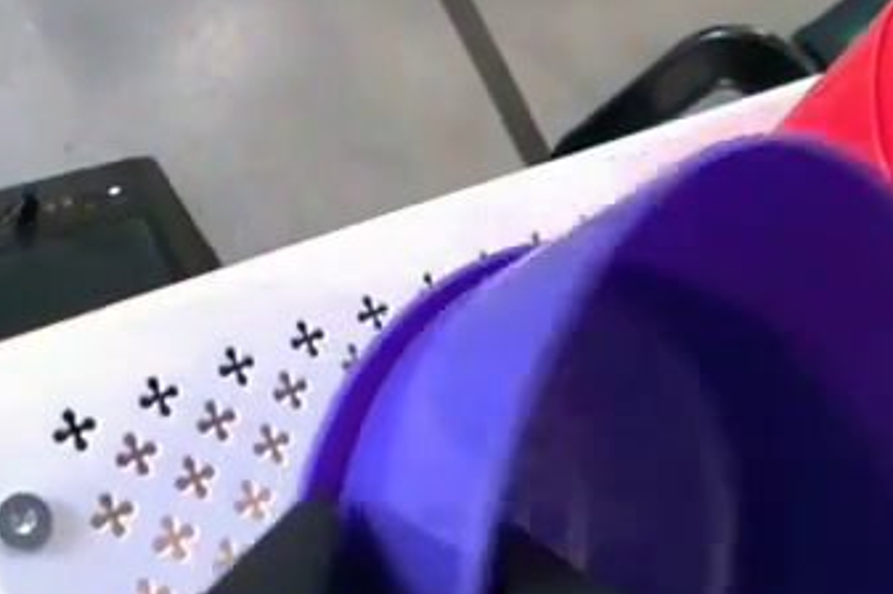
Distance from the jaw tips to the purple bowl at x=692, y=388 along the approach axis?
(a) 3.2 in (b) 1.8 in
(b)
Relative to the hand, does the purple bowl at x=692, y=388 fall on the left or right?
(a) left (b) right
(b)
